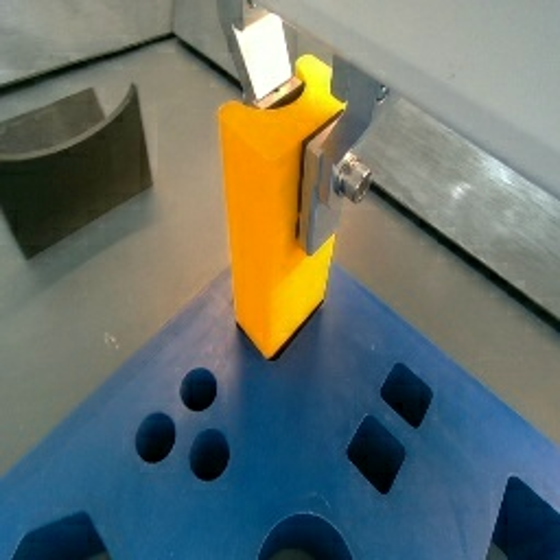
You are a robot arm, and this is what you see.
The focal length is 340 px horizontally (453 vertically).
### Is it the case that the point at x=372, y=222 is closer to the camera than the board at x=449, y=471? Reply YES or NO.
NO

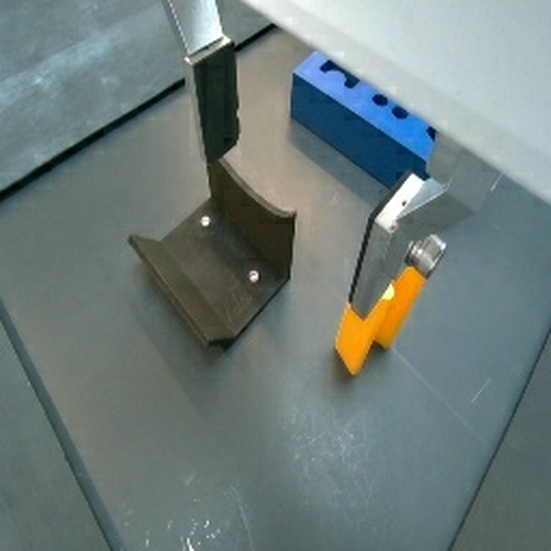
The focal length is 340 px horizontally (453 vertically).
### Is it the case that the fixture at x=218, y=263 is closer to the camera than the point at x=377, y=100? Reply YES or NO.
YES

